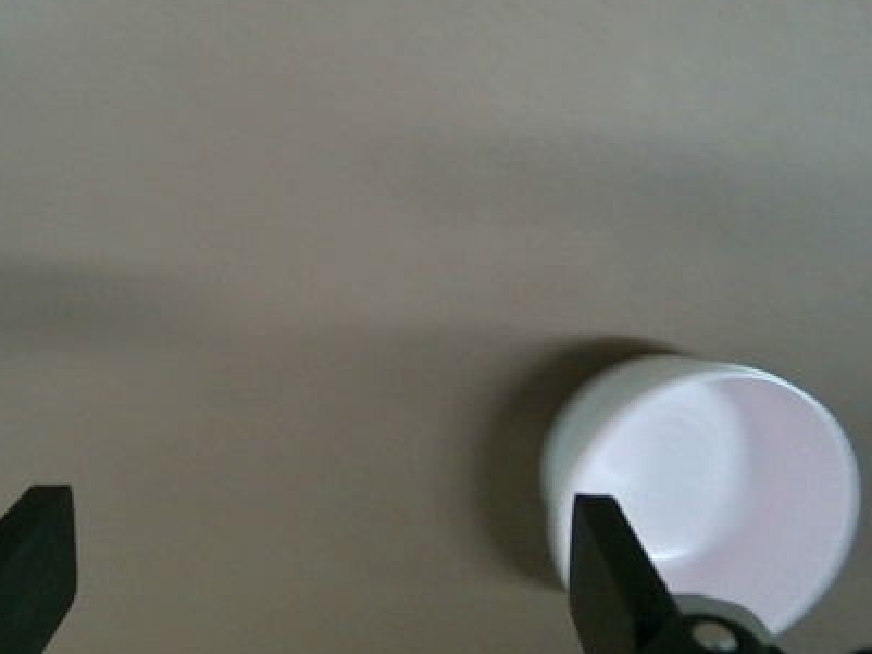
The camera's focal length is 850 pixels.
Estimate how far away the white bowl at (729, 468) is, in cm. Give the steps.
Real size ≈ 13.4 cm
Edges: (547, 448), (856, 522)
Size in pixels = √((856 - 547)² + (522 - 448)²) = 318 px
Depth = focal length × real size / size in pixels = 850 × 13.4 / 318 = 35.8 cm
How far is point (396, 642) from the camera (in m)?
0.363
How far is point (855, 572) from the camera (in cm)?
38.8
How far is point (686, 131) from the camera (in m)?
0.340
